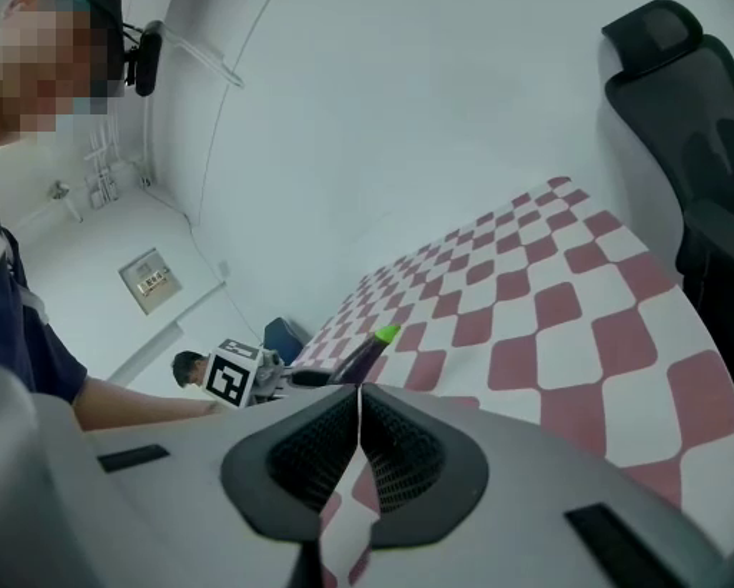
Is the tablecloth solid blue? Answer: No, it is checkered.
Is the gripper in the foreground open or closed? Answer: The gripper is closed, with the tips of its fingers touching.
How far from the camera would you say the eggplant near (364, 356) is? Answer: 282 millimeters
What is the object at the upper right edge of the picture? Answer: It is a black office chair with a headrest.
